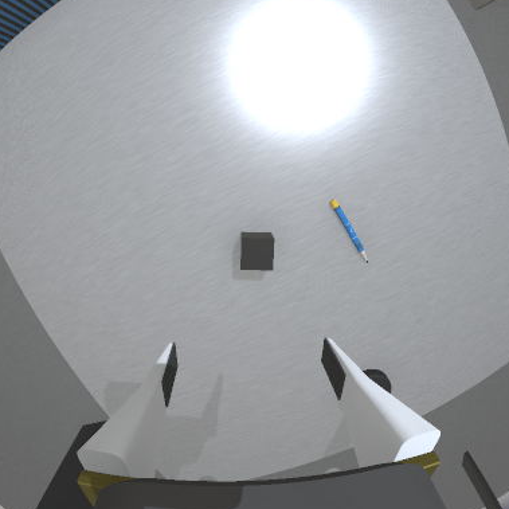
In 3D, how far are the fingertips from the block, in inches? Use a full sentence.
Distance from the claw tips to the block is estimated at 8.4 inches.
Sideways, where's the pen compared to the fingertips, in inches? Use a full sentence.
I need to move sideways to line up with the pen, and the move is 5.8 inches to the right.
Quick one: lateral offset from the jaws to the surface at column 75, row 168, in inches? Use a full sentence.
I need to move sideways to line up with the surface at column 75, row 168, and the move is 8.9 inches to the left.
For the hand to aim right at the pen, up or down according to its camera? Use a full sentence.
From the wrist cam's viewpoint, getting the tool on the pen means going up.
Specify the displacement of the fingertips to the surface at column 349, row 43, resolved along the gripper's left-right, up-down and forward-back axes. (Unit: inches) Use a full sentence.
I can touch the surface at column 349, row 43 with my fingertips by moving 6.0 inches to the right, 11.3 inches up and 9.8 inches forward.
